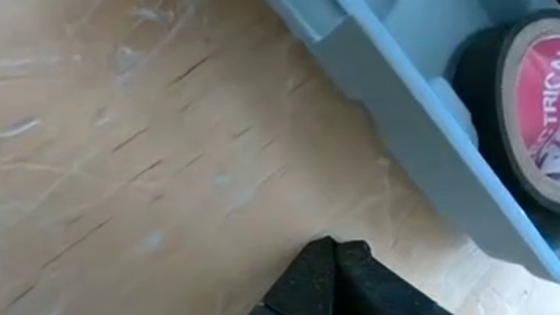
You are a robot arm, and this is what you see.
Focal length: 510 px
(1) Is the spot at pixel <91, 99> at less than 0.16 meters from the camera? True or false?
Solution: True
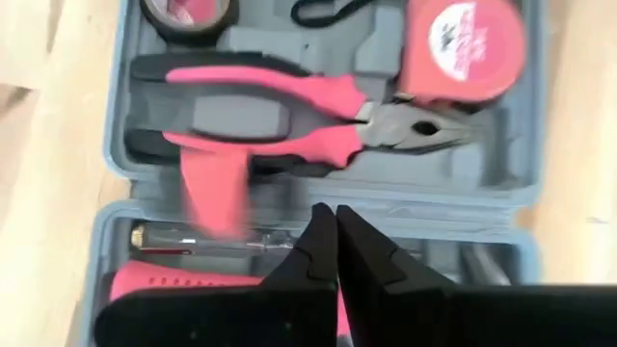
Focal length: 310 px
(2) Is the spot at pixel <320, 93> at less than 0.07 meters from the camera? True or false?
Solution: False
